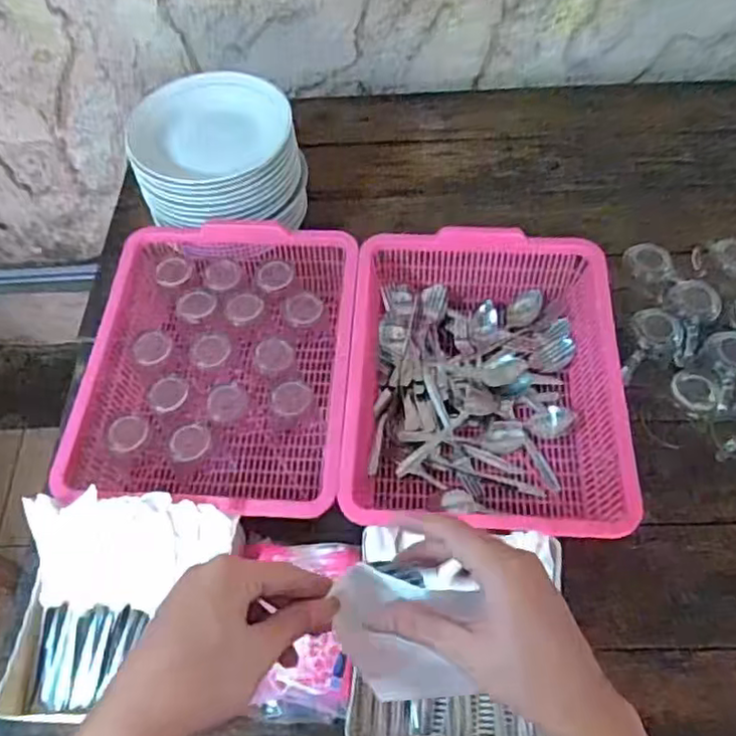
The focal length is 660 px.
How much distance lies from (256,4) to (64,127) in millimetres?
486

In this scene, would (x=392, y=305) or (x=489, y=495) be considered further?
(x=392, y=305)

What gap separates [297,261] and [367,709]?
527mm

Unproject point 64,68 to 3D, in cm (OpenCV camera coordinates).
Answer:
(-55.0, -54.3, 119.9)

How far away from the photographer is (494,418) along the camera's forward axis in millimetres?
821

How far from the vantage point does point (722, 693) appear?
674 millimetres

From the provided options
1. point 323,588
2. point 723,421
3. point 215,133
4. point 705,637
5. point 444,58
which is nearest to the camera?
point 323,588

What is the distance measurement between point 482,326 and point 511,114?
0.494 meters

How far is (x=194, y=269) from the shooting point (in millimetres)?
847

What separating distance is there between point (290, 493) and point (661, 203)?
73.8cm

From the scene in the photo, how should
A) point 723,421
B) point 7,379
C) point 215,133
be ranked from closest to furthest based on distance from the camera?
point 723,421, point 215,133, point 7,379

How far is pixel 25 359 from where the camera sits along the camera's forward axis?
1773 mm

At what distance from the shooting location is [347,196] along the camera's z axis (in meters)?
1.068

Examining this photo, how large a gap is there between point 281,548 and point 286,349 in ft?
0.766

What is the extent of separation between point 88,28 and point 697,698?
1.312 m

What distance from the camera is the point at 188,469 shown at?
0.798 m

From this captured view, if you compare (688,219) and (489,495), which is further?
(688,219)

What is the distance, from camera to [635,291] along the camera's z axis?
2.870 feet

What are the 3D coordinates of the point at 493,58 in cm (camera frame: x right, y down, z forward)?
(22.4, -55.3, 118.2)

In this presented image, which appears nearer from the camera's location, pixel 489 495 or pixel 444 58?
pixel 489 495

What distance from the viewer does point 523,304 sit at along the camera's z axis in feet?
2.936

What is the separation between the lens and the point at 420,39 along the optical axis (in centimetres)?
113.7

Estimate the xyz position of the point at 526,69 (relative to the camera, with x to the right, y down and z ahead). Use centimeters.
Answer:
(28.8, -54.3, 120.3)
